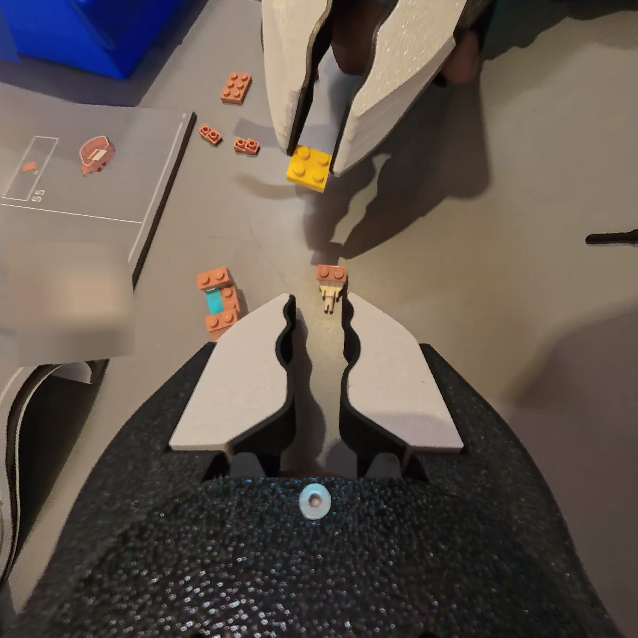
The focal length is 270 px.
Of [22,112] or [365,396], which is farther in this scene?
[22,112]

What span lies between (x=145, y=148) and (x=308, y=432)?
8.78 inches

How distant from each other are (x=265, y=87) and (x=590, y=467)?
0.30 meters

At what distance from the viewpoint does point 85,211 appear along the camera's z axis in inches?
7.19

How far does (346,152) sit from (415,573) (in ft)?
0.40

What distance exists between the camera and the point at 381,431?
0.07 m

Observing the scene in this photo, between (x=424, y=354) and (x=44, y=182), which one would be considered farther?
(x=44, y=182)

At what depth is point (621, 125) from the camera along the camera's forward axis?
0.534ft

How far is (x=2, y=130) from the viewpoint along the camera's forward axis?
21.3 centimetres

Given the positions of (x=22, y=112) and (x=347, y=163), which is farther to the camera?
(x=22, y=112)

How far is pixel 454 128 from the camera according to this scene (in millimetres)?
174

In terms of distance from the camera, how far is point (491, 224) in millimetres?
156

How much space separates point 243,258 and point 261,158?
0.07 metres

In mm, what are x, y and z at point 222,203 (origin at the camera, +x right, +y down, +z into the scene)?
(-64, -76, 178)

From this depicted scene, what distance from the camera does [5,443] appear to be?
0.12 metres

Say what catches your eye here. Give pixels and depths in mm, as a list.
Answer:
- tan part attached (330, 286): 148 mm
- open instruction booklet (86, 179): 190 mm
- blue bin (69, 30): 181 mm
- yellow four-stud brick (309, 168): 110 mm
- teal insert (217, 301): 144 mm
- brown six-stud plate (237, 88): 197 mm

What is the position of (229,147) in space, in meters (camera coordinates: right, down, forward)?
(-0.063, -0.121, 0.189)

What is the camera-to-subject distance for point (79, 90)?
21.6cm
